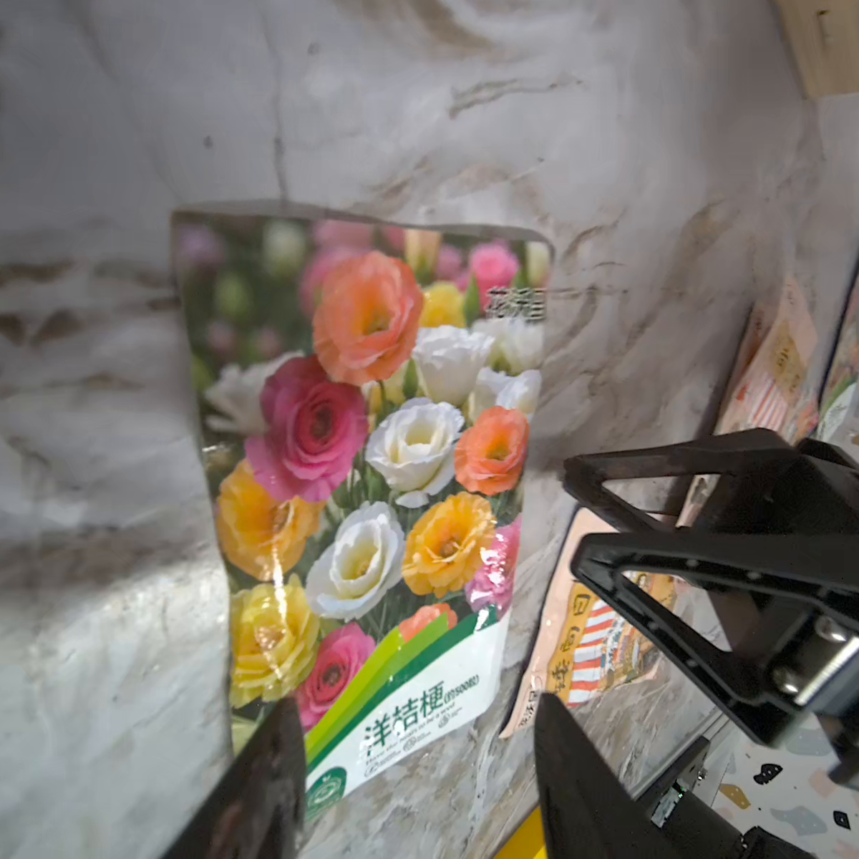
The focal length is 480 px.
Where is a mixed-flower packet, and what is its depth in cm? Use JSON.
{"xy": [367, 332], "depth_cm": 12.2}
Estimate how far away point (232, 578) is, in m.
0.118
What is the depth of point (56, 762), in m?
0.105
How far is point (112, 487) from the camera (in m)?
0.097
